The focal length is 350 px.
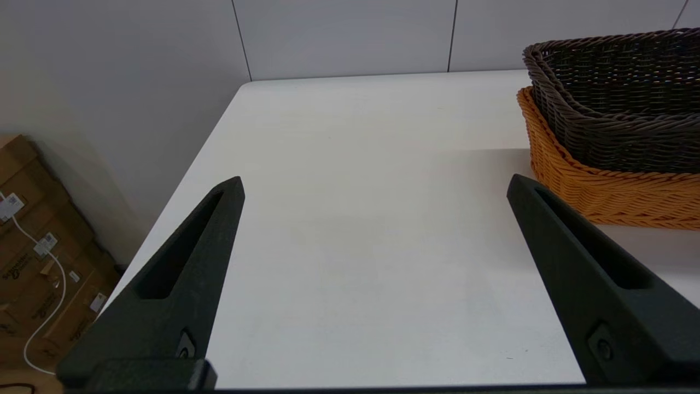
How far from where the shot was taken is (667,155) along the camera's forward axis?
0.320 m

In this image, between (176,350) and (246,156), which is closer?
(176,350)

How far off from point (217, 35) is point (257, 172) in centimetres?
32.8

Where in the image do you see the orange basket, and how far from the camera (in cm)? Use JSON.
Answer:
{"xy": [602, 191], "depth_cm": 33.0}

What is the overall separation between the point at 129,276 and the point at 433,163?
36.8cm

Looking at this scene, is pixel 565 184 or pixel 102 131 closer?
pixel 565 184

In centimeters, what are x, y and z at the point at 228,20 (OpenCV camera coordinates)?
(-22.3, -31.8, 61.5)

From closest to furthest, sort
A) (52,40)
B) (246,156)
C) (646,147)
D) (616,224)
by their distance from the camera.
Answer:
(646,147) → (616,224) → (246,156) → (52,40)

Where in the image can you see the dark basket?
(618, 109)

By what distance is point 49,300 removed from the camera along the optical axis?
33.17 inches

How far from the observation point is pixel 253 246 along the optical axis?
0.369 m

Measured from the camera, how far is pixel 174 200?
1.389ft

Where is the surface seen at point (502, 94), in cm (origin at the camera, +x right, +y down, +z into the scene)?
(26.1, -19.0, 62.0)

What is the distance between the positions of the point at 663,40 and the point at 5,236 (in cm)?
116.1

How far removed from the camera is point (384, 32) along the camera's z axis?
0.643m

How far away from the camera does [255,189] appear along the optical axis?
1.440 feet

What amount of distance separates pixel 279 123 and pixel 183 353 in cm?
52.1

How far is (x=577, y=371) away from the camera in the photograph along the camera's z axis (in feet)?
0.871

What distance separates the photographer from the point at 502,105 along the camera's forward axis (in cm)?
58.9
